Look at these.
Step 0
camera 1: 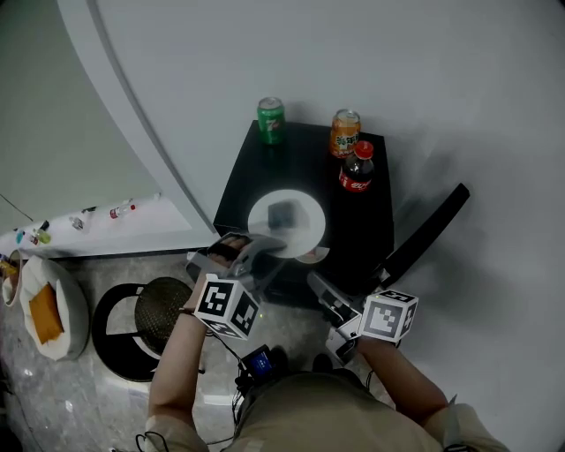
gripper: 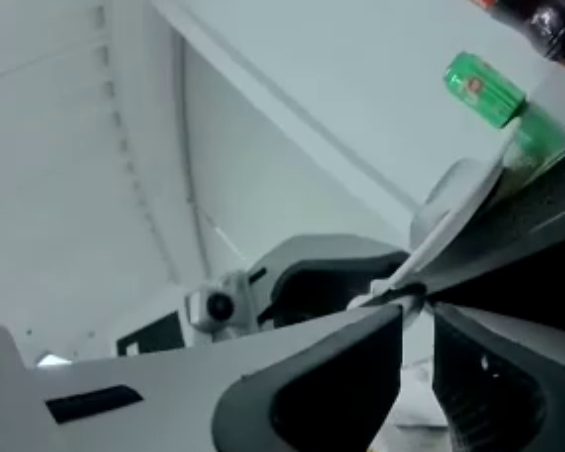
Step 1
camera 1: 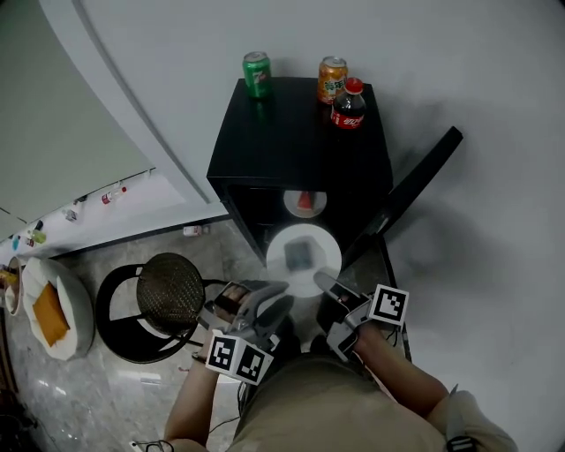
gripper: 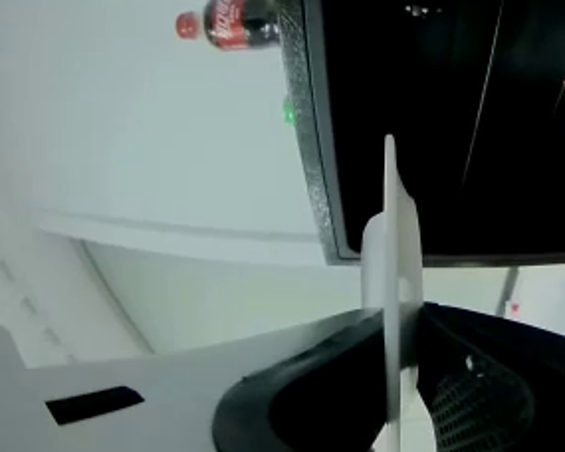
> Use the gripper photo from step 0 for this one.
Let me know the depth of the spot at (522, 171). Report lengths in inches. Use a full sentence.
The depth of the spot at (522, 171) is 4.3 inches.
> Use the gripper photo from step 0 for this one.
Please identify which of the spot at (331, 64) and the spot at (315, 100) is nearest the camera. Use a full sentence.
Of the spot at (331, 64) and the spot at (315, 100), nearest the camera position is the spot at (331, 64).
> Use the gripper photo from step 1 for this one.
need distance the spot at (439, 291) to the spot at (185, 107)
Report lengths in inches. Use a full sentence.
Between the spot at (439, 291) and the spot at (185, 107), the distance is 40.6 inches.
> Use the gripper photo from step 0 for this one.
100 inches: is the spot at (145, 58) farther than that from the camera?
no
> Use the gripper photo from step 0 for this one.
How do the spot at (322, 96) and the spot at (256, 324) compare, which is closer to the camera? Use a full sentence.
The nearer to the camera, of the spot at (322, 96) and the spot at (256, 324), is the spot at (256, 324).
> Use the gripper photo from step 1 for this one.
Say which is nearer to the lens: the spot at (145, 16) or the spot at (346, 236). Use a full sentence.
From the camera's viewpoint, the closer of the spot at (145, 16) and the spot at (346, 236) is the spot at (346, 236).
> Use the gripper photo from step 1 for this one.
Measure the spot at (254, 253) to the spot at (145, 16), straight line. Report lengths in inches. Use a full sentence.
As the crow flies, the spot at (254, 253) to the spot at (145, 16) is 26.5 inches.
